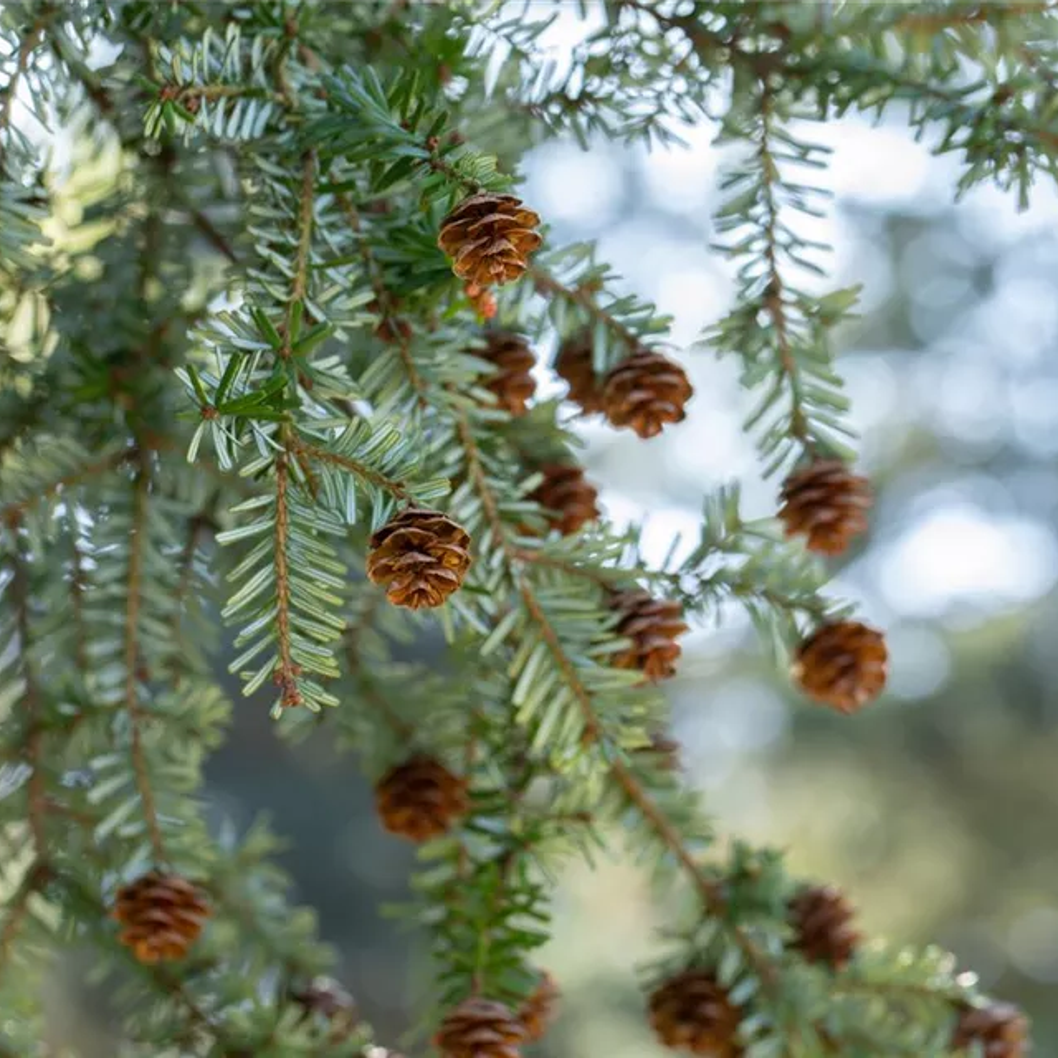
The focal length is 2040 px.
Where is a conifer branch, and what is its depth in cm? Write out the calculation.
Position in the image: (774, 273)
Edges: (764, 75), (807, 452)
Size in pixels = sqrt((807 - 764)^2 + (452 - 75)^2) = 379 px
Actual size ≈ 7.1 cm
Distance = focal length * actual size / size in pixels = 2040 * 7.1 / 379 = 38.2 cm
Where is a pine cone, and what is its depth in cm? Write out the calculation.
Position in the image: (490, 238)
Edges: (450, 255), (541, 219)
Size in pixels = sqrt((541 - 450)^2 + (255 - 219)^2) = 98 px
Actual size ≈ 1.5 cm
Distance = focal length * actual size / size in pixels = 2040 * 1.5 / 98 = 31.2 cm
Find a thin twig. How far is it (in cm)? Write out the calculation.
Position in the image: (136, 662)
Edges: (139, 463), (159, 863)
Size in pixels = sqrt((159 - 139)^2 + (863 - 463)^2) = 400 px
Actual size ≈ 7.8 cm
Distance = focal length * actual size / size in pixels = 2040 * 7.8 / 400 = 39.8 cm
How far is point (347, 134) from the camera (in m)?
0.332
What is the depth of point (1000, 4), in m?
0.368
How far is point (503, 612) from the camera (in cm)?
36.8
